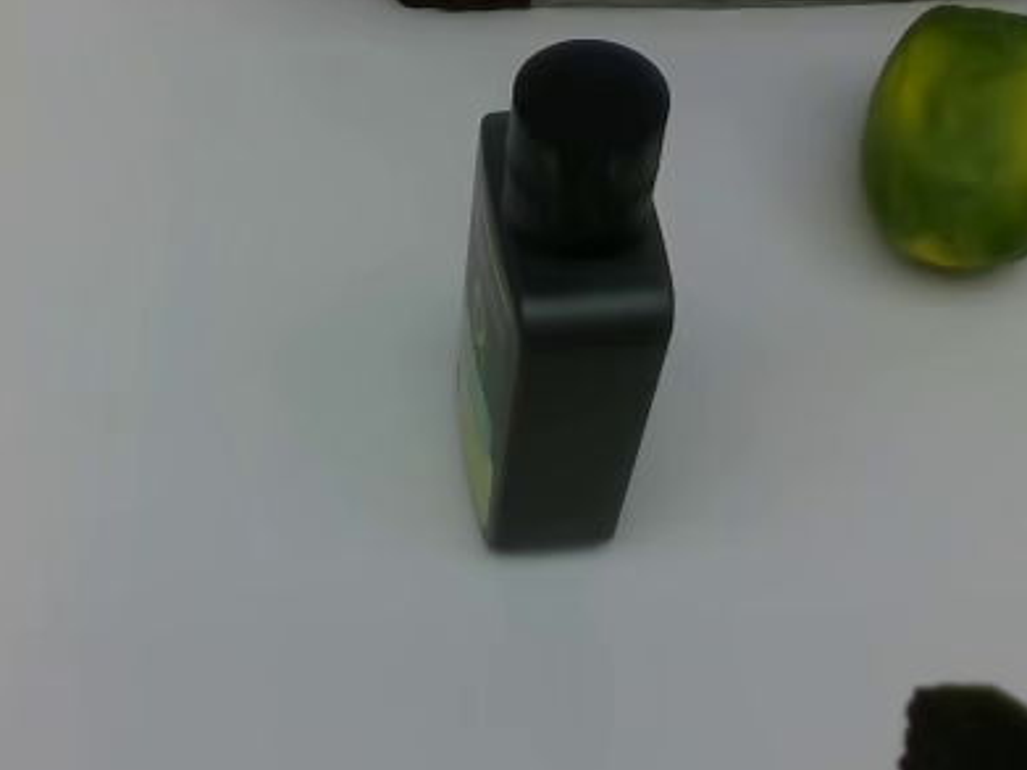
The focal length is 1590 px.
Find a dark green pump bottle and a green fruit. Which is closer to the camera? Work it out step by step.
Dark green pump bottle: at (568, 277), depth ≈ 33.6 cm
Green fruit: at (983, 106), depth ≈ 43.5 cm
Depths: 33.6 < 43.5
Closer: dark green pump bottle
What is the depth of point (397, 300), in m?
0.46
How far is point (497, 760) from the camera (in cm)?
38.0
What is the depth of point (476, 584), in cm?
40.7
